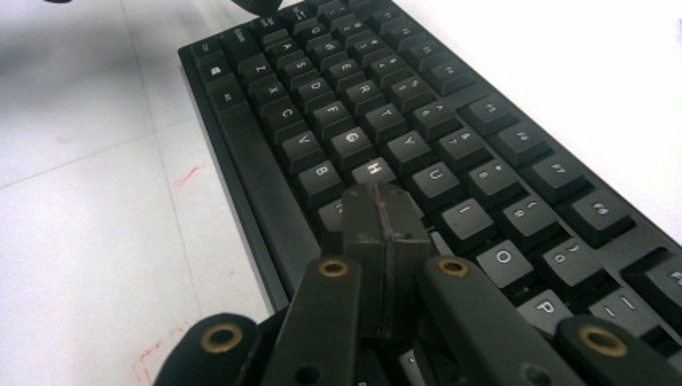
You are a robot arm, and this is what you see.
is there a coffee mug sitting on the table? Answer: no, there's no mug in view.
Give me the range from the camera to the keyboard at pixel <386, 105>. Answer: In this image, the depth of the keyboard at pixel <386, 105> is roughly 15.9 cm.
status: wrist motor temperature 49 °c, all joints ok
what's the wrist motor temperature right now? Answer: 49 °c
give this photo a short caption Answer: robot gripper over a black keyboard
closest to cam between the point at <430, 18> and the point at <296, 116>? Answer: Between the point at <430, 18> and the point at <296, 116>, the one closer to the camera is the point at <296, 116>.
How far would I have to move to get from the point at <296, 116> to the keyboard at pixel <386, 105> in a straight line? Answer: A string stretched from the point at <296, 116> to the keyboard at pixel <386, 105> would measure 4.1 cm.
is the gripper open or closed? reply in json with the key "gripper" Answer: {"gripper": "closed"}
